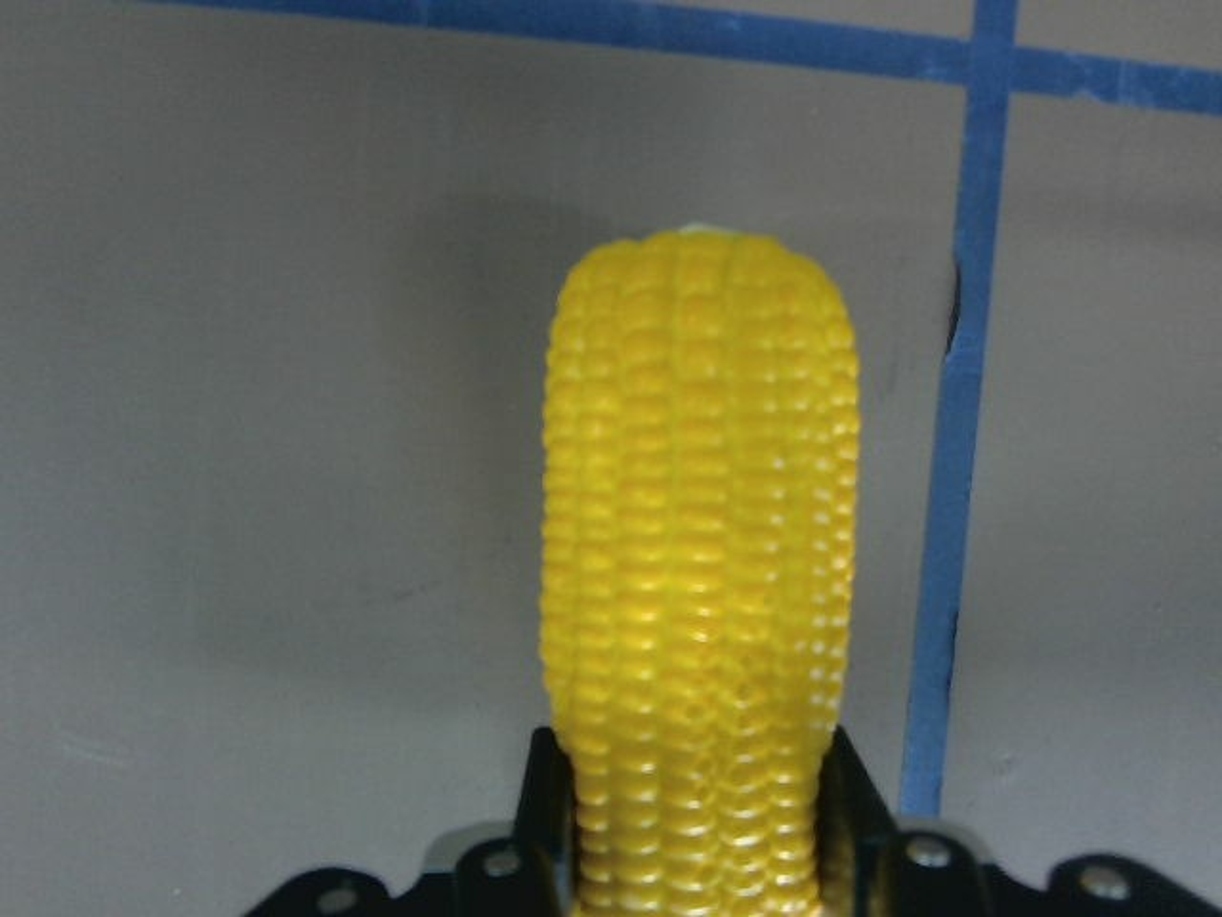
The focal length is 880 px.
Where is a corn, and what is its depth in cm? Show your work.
Position in the image: (701, 405)
Opposite edges: (543, 571), (851, 578)
Span in the image = sqrt((851 - 543)^2 + (578 - 571)^2) = 308 px
Actual span: about 4.6 cm
Depth = focal length * actual span / span in the image = 880 * 4.6 / 308 = 13.1 cm
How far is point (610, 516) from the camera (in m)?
0.13
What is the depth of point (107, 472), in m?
0.18
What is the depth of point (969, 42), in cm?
18.9
